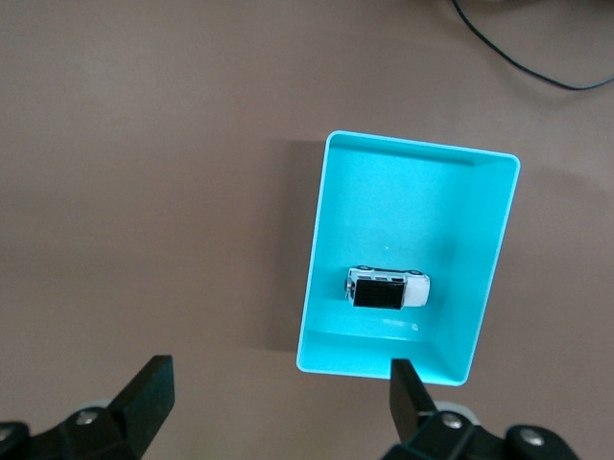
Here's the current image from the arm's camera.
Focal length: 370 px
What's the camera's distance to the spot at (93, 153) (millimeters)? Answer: approximately 532 mm
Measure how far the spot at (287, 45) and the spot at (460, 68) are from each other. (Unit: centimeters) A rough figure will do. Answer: approximately 25 cm
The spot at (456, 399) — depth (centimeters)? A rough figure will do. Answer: approximately 64 cm
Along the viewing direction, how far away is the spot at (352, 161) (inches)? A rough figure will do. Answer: approximately 21 in
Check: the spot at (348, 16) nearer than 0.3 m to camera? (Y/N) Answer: N
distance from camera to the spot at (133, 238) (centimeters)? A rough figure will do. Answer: approximately 56 cm
